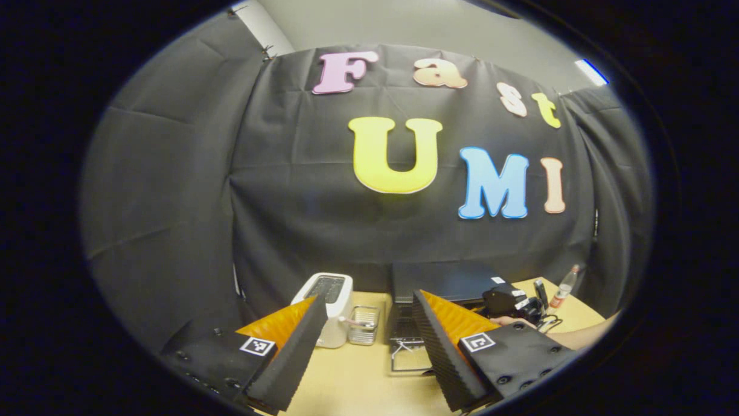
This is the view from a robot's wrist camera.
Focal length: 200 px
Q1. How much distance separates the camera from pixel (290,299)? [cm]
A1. 72.6

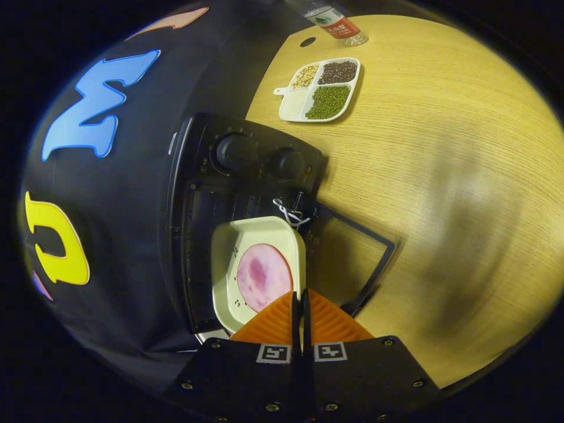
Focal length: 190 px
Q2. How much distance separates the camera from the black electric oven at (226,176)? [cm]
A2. 17.6

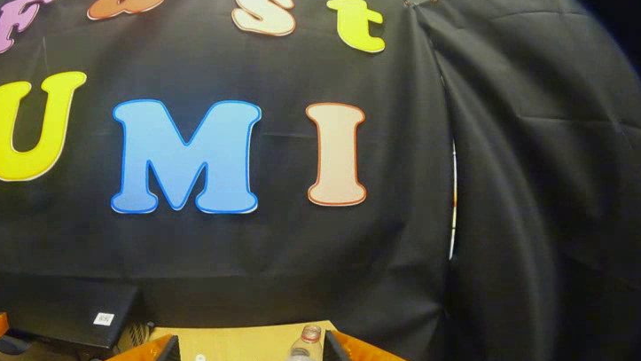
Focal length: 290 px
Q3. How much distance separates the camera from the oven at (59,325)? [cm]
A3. 24.4

